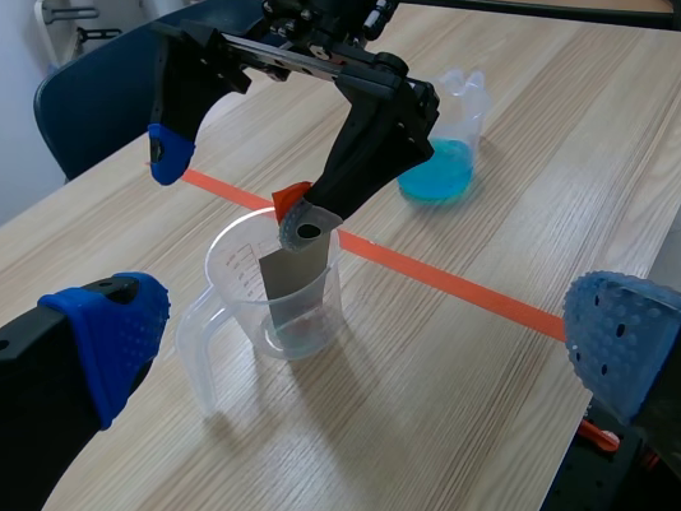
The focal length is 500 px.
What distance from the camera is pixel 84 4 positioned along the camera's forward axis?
2282 mm

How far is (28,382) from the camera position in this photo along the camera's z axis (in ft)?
0.24

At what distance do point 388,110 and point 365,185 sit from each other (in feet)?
0.12

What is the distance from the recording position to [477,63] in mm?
684

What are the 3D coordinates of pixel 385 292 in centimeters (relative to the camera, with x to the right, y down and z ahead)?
(3.7, 3.1, 41.6)

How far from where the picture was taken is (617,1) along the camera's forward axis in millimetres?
741

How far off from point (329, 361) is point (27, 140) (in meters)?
2.11

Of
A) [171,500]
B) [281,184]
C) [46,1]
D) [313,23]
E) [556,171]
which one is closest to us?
[313,23]

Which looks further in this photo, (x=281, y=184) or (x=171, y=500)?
(x=281, y=184)

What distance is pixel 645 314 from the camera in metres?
0.09

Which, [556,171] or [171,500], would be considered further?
[556,171]

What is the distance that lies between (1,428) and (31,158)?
2324 mm

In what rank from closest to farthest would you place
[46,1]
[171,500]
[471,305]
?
[171,500] < [471,305] < [46,1]

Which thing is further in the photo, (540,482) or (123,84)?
(123,84)

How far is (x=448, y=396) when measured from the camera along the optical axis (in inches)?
13.47

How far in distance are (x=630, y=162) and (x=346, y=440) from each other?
1.263 feet

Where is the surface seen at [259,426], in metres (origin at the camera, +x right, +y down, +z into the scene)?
(-0.057, 0.120, 0.345)

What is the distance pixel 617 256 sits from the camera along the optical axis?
409 mm

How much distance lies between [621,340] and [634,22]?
796mm

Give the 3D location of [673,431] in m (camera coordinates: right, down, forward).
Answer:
(0.054, 0.029, 0.081)

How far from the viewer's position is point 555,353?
13.91 inches

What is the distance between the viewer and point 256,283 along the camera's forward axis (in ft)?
1.32
